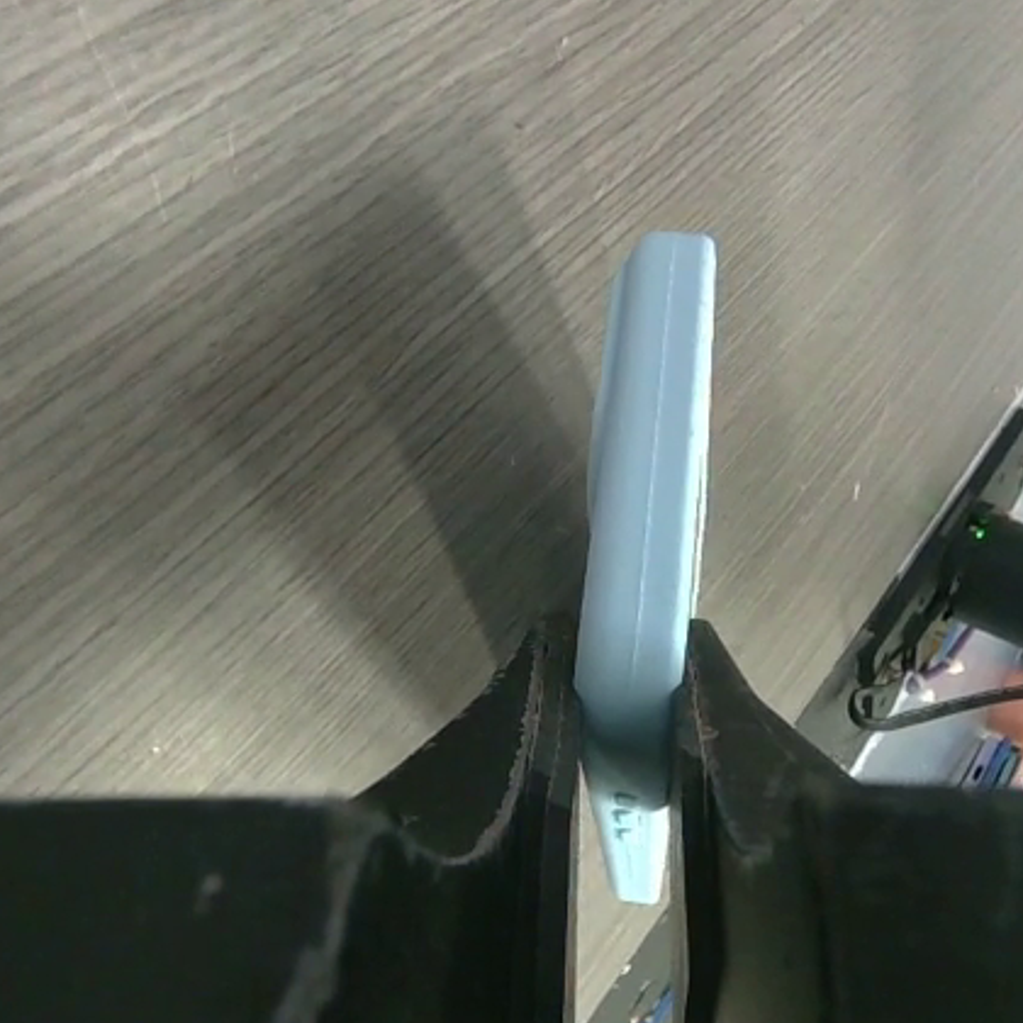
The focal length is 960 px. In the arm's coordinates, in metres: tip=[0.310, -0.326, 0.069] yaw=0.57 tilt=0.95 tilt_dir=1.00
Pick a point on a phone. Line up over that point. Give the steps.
Phone: at (653, 505)
Going straight down, the gripper lands at: (388, 514)
Offset right in the picture ≈ -0.011 m, ignoring height (the point only appears right of the landing spot because of the viewpoint)
Offset up in the picture ≈ 0.032 m
Picture right, in the arm's axes = (cos(yaw), sin(yaw)) = (cos(0.57), sin(0.57)) = (0.842, 0.540)
Picture up, in the arm's axes = (-sin(yaw), cos(yaw)) = (-0.540, 0.842)
Move = offset right × picture right + offset up × picture up = -0.011 × (0.842, 0.540) + 0.032 × (-0.540, 0.842) = (-0.027, 0.021) m
Target = tip + move = (0.310, -0.326) + (-0.027, 0.021) = (0.283, -0.305) m
Length of the move = √((-0.027)² + 0.021²) = 0.034 m
Lined up already (within 0.02 m)? 0.034 ≥ 0.02, so no
